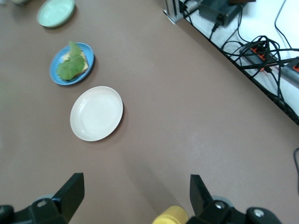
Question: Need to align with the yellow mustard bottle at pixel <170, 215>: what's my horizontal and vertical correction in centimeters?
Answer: right by 5.1 centimeters, then down by 16.1 centimeters

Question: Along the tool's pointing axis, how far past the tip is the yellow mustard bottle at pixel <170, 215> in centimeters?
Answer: 16.8 centimeters

